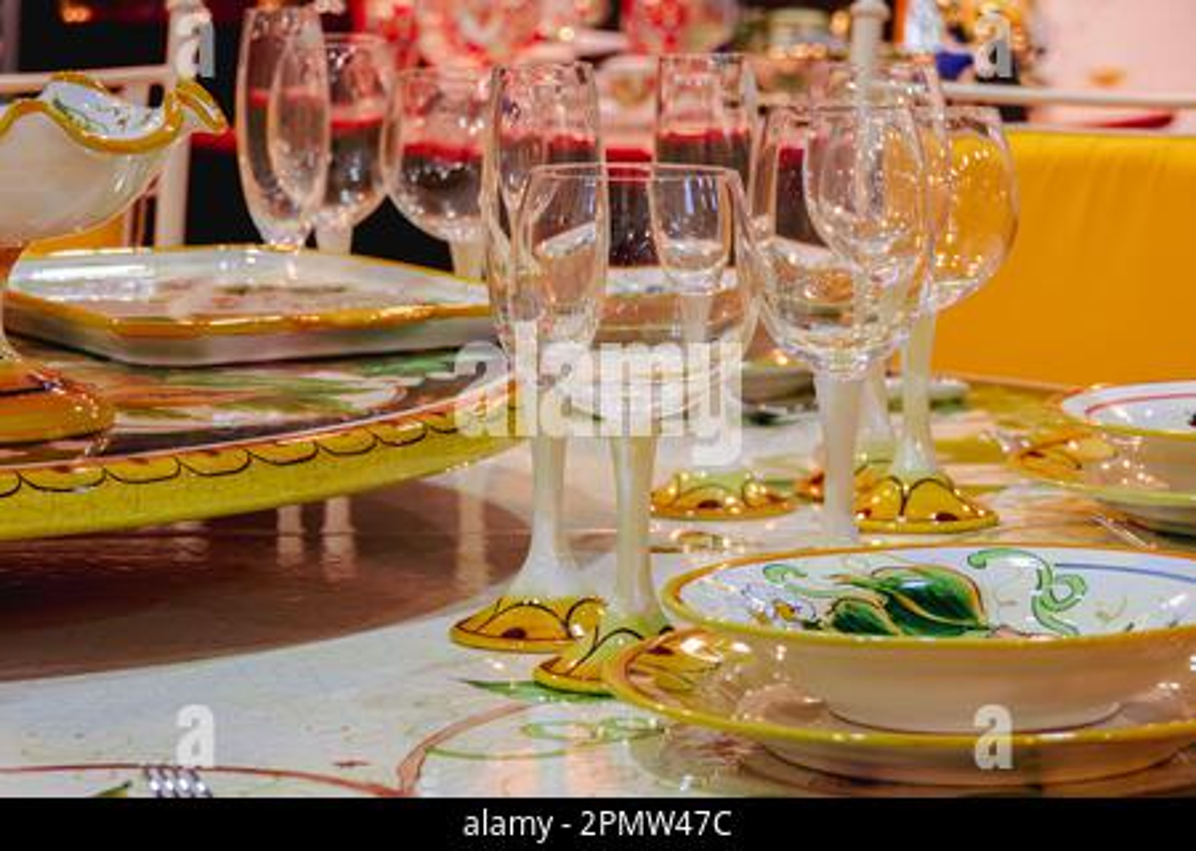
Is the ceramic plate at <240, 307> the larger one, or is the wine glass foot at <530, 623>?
I think the ceramic plate.

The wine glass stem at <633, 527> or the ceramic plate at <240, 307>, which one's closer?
It looks like the wine glass stem is nearer.

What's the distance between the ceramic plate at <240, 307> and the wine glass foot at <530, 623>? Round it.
Best guess: 0.4 m.

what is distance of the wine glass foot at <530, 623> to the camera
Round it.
Roughly 1.6 m.

